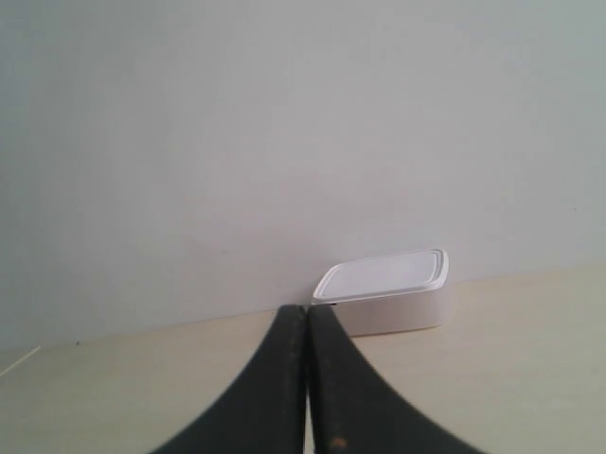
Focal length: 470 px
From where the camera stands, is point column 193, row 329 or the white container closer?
the white container
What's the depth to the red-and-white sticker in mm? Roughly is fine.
can't see any red-and-white sticker
